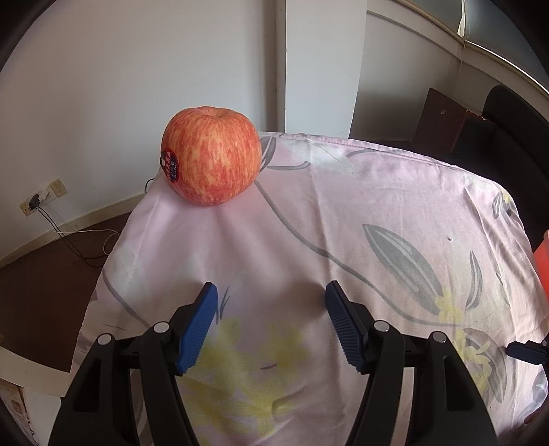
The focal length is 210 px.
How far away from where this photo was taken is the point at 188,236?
149 millimetres

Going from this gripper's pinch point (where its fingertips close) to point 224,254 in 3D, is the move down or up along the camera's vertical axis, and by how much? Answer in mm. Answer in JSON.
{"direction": "up", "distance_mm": 20}

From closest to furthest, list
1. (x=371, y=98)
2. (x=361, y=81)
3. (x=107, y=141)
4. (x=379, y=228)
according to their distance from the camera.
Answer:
(x=379, y=228) < (x=107, y=141) < (x=361, y=81) < (x=371, y=98)

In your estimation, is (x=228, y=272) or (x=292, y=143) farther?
(x=292, y=143)

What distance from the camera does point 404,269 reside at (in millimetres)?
131

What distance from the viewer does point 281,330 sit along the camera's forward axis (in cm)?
11.0

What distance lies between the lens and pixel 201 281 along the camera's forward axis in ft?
0.42

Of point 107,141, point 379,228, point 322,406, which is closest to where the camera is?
point 322,406

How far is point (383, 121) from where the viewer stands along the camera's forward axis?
3.176ft

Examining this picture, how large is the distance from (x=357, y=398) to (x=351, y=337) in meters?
0.05

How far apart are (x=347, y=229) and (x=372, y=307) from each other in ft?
0.20

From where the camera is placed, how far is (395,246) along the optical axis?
0.14 meters

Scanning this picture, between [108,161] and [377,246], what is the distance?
943mm

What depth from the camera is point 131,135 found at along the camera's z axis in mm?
601

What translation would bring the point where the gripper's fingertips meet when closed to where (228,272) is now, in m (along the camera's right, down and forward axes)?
(-0.028, -0.009, 0.002)

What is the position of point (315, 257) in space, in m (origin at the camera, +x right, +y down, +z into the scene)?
(0.029, 0.017, 0.139)

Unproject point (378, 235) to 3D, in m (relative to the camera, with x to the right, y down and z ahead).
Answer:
(0.083, 0.002, 0.150)

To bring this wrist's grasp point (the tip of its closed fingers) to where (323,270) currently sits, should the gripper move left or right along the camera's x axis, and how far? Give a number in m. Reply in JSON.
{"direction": "right", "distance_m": 0.033}

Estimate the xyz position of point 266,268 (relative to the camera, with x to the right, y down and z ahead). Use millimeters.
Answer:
(-4, 23, 135)

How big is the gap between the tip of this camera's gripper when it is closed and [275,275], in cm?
0.8

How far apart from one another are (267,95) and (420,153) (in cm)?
63.7

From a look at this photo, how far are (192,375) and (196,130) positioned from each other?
0.489 ft

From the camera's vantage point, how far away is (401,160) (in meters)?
0.20

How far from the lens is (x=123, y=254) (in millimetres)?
130

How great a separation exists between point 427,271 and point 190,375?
0.18 metres

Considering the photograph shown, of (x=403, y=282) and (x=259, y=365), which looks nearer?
(x=259, y=365)

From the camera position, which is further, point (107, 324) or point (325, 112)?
point (325, 112)
